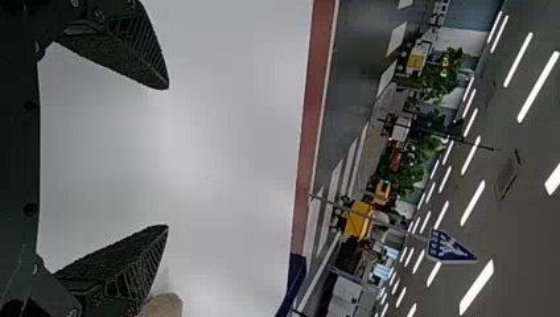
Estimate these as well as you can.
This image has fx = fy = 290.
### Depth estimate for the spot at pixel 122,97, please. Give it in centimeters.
It's roughly 22.4 centimeters from the lens.

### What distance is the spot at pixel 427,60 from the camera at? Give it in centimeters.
It's roughly 806.7 centimeters from the lens.

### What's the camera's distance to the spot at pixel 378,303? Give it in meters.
I'd estimate 7.860 meters.

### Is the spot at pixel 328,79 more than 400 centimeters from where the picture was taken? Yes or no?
No

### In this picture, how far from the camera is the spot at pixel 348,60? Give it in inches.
It's about 140.2 inches away.

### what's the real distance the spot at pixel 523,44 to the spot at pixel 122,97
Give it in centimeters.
Roughly 838.1 centimeters.

